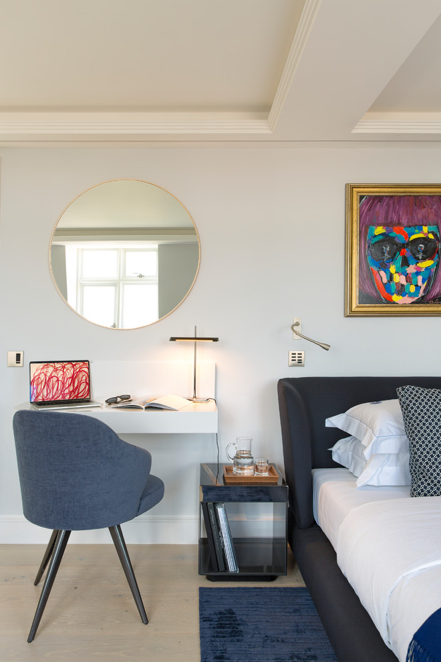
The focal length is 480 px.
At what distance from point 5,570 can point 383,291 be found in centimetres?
253

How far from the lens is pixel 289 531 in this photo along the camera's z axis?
2434mm

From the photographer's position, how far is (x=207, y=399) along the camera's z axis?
2.71 meters

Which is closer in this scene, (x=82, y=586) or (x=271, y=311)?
(x=82, y=586)

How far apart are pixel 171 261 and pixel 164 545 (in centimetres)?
165

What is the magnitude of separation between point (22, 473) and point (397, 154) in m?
2.63

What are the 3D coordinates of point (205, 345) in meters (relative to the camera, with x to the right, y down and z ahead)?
(-0.09, 0.08, 2.81)

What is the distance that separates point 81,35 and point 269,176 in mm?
1243

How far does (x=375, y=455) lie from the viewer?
2.11 m

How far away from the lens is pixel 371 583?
1.46m

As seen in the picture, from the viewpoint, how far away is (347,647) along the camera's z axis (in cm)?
146

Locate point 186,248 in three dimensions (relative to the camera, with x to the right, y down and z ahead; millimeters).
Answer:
(-203, -487, 2807)

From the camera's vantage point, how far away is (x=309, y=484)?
2.30 meters

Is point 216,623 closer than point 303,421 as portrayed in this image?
Yes

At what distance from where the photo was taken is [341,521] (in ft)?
6.20

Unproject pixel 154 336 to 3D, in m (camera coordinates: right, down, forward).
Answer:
(-0.39, 0.03, 2.80)

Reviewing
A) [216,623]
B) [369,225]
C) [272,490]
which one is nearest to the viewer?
[216,623]

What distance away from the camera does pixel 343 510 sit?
1909 millimetres

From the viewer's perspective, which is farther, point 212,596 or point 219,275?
point 219,275

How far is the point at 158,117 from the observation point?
2.67 m

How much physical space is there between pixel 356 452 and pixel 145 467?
1.02 meters

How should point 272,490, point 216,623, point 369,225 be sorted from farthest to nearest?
point 369,225 → point 272,490 → point 216,623

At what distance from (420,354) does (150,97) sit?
210 cm
